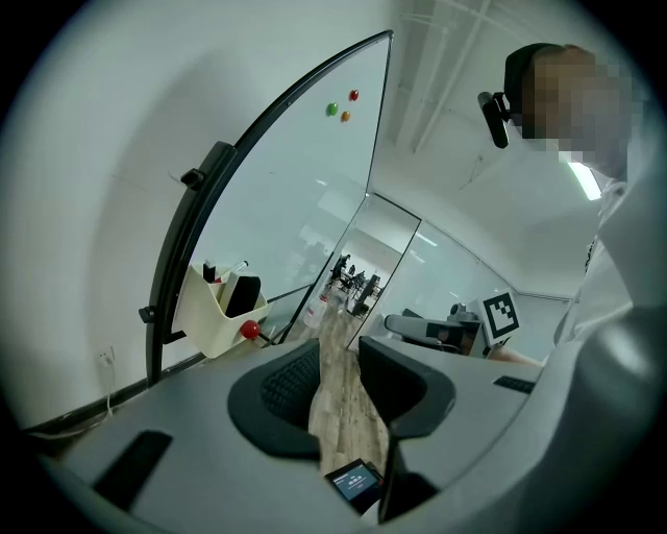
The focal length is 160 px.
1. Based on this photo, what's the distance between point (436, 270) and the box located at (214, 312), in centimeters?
266.6
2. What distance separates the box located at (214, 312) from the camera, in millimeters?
174
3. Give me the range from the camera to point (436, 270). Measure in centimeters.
219.4
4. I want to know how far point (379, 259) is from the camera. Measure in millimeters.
3284
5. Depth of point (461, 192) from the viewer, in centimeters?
214.1
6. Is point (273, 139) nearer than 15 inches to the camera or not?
yes
